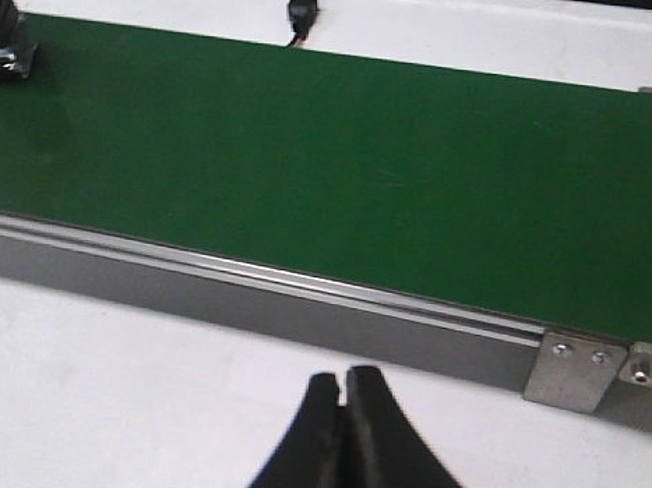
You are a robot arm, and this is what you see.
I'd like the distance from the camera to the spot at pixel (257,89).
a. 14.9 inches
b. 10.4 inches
a
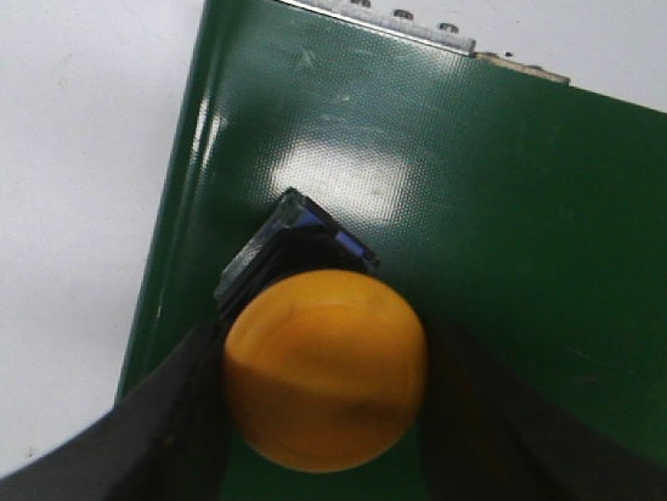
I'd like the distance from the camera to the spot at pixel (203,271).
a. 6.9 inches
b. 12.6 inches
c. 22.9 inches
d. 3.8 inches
a
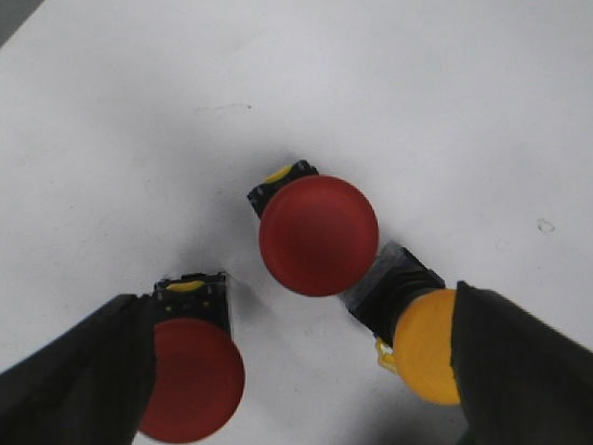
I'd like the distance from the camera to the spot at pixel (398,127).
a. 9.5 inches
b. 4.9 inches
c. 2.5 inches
a
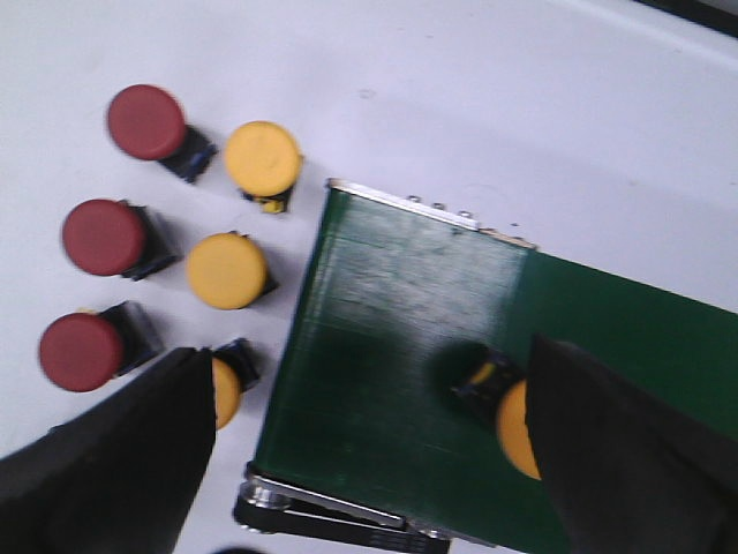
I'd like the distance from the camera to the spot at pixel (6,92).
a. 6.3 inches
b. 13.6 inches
b
